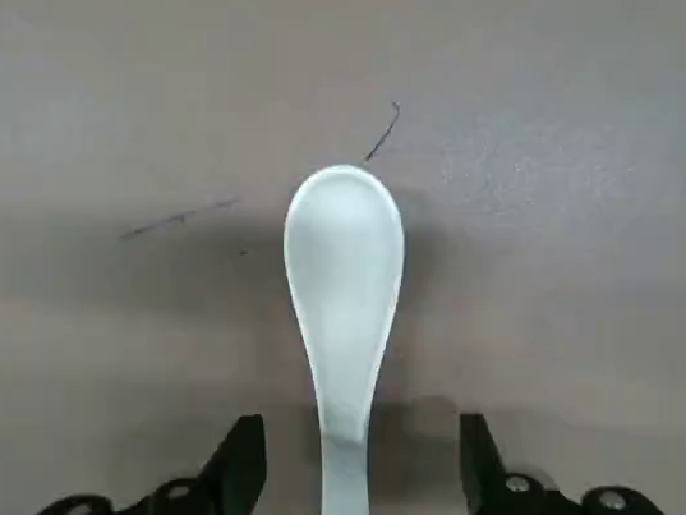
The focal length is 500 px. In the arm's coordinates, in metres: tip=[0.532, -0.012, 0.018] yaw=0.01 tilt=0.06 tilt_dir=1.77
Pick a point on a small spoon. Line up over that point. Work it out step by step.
Small spoon: at (344, 239)
Spot straight below the gripper: (365, 431)
Offset right in the picture ~ -0.004 m
Offset up in the picture ~ 0.060 m
Picture right, in the arm's axes = (cos(yaw), sin(yaw)) = (cos(0.01), sin(0.01)) = (1.000, 0.010)
Picture up, in the arm's axes = (-sin(yaw), cos(yaw)) = (-0.010, 1.000)
Move = offset right * picture right + offset up * picture up = -0.004 * (1.000, 0.010) + 0.060 * (-0.010, 1.000) = (-0.005, 0.060) m
New position = tip + move = (0.532, -0.012) + (-0.005, 0.060) = (0.527, 0.048) m
Length of the move = sqrt((-0.005)**2 + 0.060**2) = 0.060 m
Lined up to begin with (within 0.02 m)? 0.060 >= 0.02, so no
